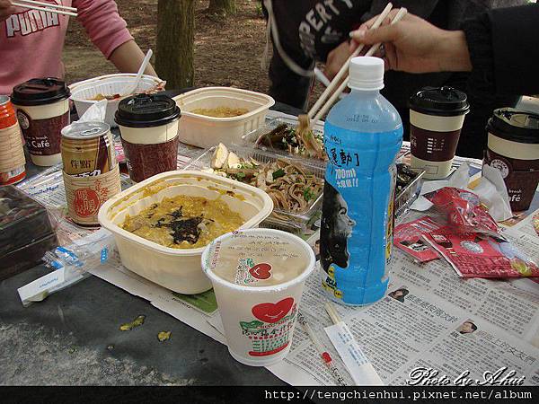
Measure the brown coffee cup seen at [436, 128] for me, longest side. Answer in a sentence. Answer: Based on the photo, the length of the brown coffee cup seen at [436, 128] is estimated at 11.4 cm.
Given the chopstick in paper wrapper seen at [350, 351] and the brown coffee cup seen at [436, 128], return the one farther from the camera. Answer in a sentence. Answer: Comparing the brown coffee cup seen at [436, 128] and the chopstick in paper wrapper seen at [350, 351], the more distant object is the brown coffee cup.
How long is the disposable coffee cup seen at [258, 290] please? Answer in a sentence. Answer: At its longest, the disposable coffee cup seen at [258, 290] measures roughly 11.8 cm.
